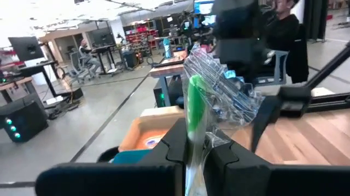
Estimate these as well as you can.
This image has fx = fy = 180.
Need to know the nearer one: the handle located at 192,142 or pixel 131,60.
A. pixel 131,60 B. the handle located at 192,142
B
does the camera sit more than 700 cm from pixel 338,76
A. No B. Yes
A
